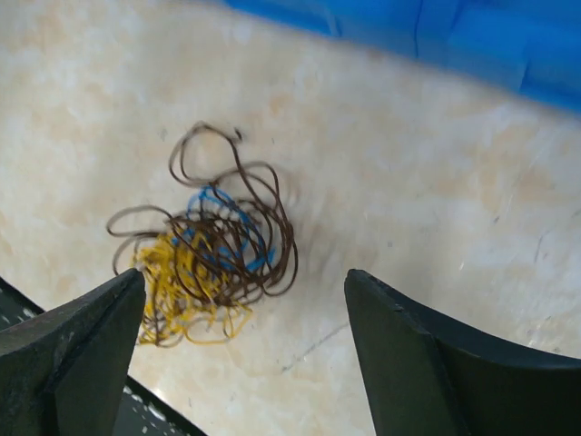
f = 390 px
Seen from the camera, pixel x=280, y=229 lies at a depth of 231mm.
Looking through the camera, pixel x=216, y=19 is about 254mm away.
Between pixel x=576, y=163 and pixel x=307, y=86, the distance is 137mm.
